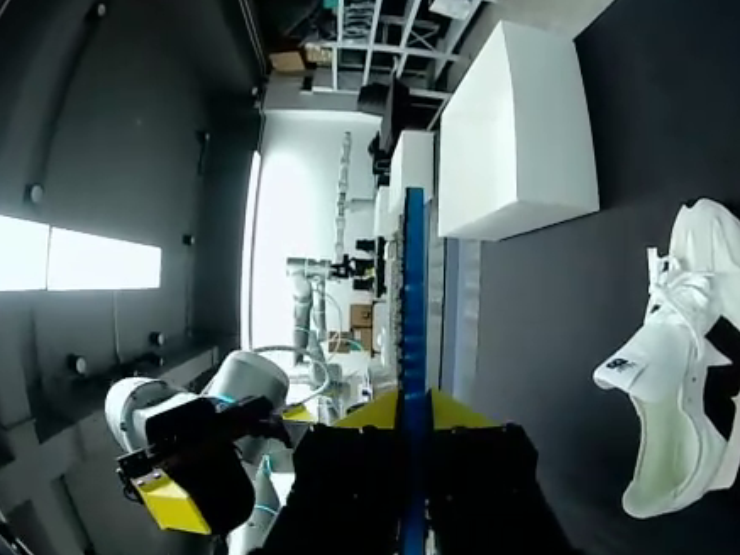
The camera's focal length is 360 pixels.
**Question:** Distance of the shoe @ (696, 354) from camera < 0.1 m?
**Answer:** nope

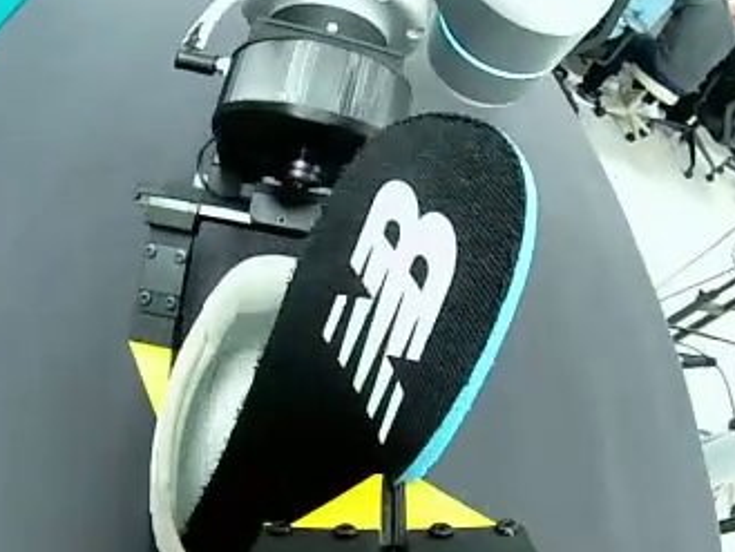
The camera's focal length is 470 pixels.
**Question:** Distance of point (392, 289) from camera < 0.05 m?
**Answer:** nope

